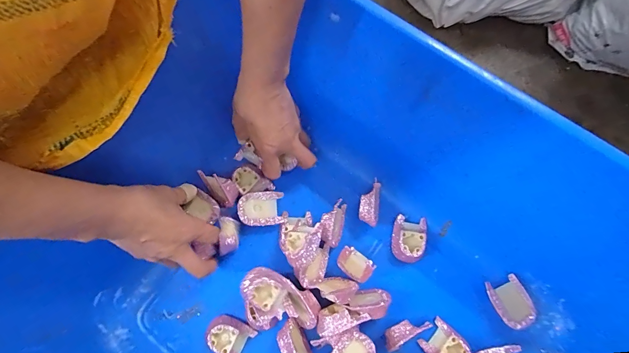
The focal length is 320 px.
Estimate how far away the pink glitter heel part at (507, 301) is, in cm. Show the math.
Edges: (488, 281), (517, 329)
Actual size ≈ 6.5 cm
Apparent size = √((517 − 488)² + (329 − 281)²) = 56 px
Distance = focal length × actual size / apparent size = 320 × 6.5 / 56 = 37.1 cm
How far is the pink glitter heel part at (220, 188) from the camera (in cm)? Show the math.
Edges: (197, 170), (233, 205)
Actual size ≈ 6.1 cm
Apparent size = √((233 − 197)² + (205 − 170)²) = 50 px
Distance = focal length × actual size / apparent size = 320 × 6.1 / 50 = 39.0 cm
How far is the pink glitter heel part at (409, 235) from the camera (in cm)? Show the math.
Edges: (401, 214), (402, 261)
Actual size ≈ 5.8 cm
Apparent size = √((402 − 401)² + (261 − 214)²) = 47 px
Distance = focal length × actual size / apparent size = 320 × 5.8 / 47 = 39.5 cm
